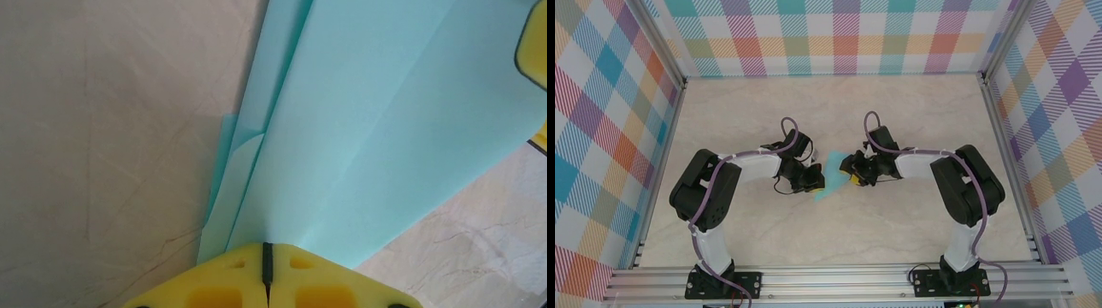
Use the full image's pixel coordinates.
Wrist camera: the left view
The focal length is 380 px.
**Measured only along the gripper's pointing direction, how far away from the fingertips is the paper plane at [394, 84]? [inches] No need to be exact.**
1 in or so.

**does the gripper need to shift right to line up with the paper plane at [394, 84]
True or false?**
true

